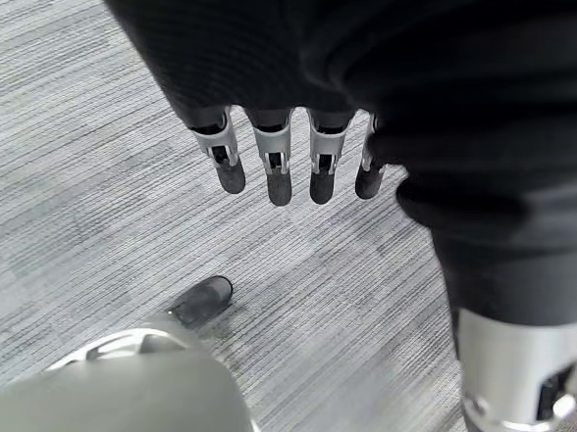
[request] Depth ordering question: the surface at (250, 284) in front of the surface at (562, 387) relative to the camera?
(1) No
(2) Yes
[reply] 1
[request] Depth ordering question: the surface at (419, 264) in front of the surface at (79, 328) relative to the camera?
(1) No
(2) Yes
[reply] 1
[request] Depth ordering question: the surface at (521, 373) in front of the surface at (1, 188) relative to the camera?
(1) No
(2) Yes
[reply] 2
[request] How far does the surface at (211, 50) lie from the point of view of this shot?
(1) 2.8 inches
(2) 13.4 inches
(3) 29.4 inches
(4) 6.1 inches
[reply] 1
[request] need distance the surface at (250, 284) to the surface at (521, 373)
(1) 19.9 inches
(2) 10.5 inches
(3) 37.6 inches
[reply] 1
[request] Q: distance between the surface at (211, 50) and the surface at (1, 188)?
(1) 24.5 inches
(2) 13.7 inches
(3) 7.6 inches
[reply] 1
